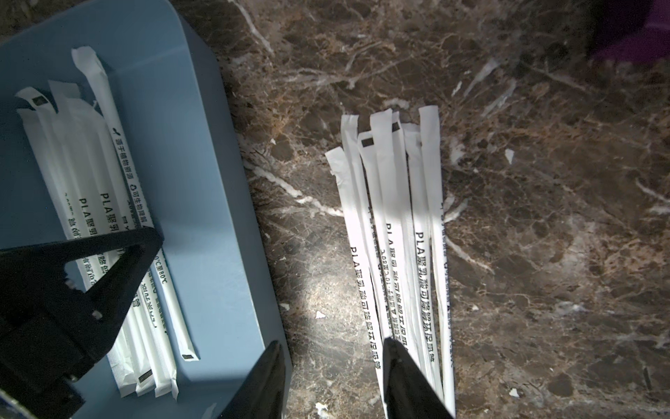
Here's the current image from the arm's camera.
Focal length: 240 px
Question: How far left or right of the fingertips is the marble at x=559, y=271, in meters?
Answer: For the marble at x=559, y=271: 0.146 m to the right.

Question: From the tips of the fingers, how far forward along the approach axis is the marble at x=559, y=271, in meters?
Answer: The marble at x=559, y=271 is 0.058 m ahead.

